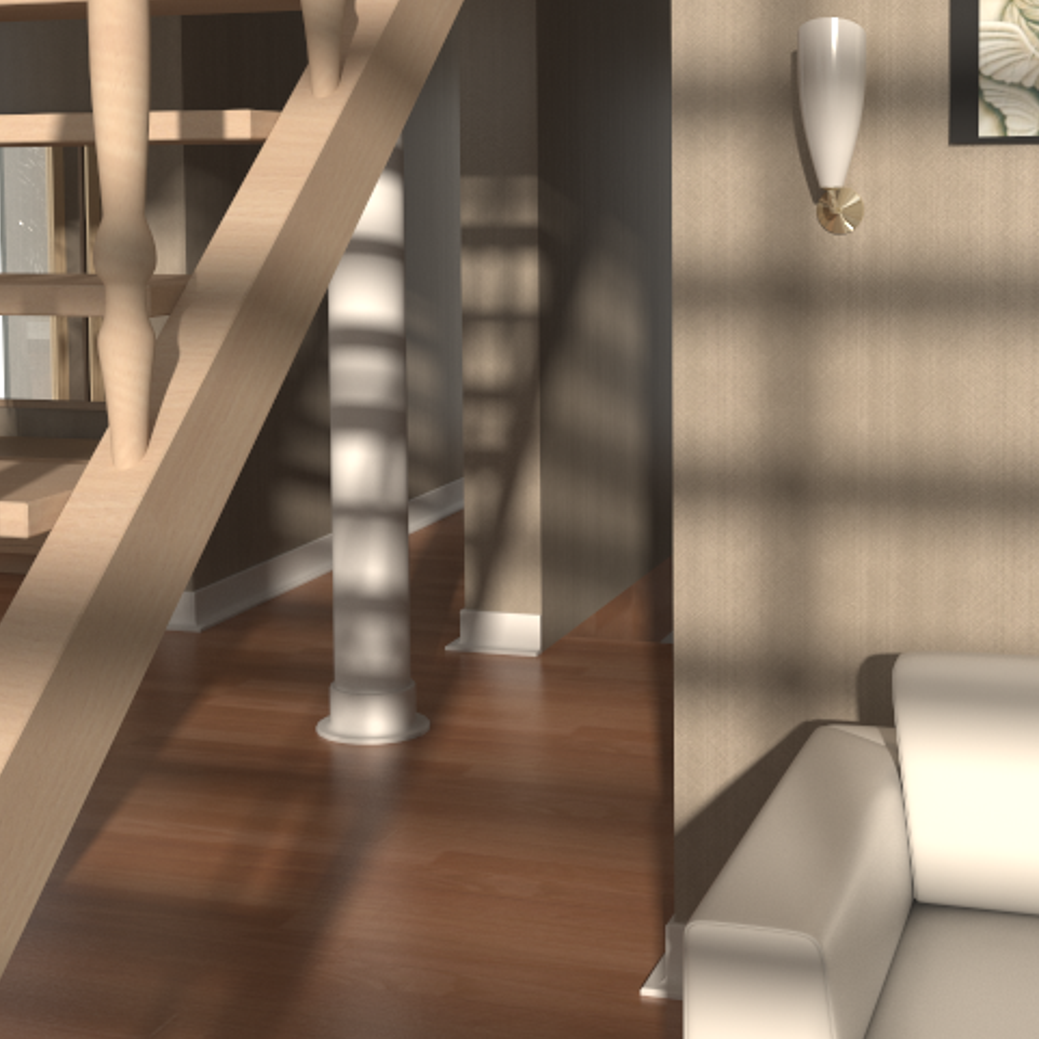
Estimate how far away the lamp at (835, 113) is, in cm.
317.6
